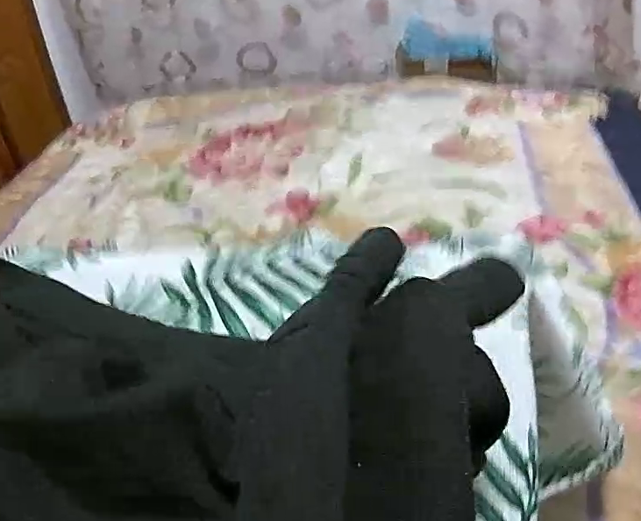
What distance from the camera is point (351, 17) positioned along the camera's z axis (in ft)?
5.953

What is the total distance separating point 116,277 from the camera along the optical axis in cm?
33.1

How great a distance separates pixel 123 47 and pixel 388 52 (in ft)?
3.400

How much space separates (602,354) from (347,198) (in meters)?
0.487

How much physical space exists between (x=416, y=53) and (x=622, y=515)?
5.306 ft

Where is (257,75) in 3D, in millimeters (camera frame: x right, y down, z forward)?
(-235, -713, 1996)

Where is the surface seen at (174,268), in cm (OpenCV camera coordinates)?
(-8.8, 0.4, 32.4)

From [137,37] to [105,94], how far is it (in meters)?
0.304

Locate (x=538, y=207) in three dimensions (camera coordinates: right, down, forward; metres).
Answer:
(0.345, -0.093, 0.816)

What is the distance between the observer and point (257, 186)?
3.194 ft

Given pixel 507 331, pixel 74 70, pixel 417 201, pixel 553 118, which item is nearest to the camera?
pixel 507 331

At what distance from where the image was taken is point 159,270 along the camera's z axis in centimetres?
32.5

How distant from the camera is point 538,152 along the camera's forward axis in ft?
3.182

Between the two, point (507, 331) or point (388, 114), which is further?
point (388, 114)

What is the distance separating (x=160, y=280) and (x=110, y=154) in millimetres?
1004

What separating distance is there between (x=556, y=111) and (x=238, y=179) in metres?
0.717

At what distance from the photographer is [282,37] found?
6.210ft

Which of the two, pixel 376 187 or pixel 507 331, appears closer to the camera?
pixel 507 331

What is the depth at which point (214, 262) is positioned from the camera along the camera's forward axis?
1.060ft

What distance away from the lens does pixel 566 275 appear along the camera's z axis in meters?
0.673

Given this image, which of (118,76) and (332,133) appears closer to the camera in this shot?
(332,133)

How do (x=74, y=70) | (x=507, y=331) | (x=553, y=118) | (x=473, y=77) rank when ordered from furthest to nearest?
(x=74, y=70) → (x=473, y=77) → (x=553, y=118) → (x=507, y=331)

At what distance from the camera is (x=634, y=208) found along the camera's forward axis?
2.606 feet
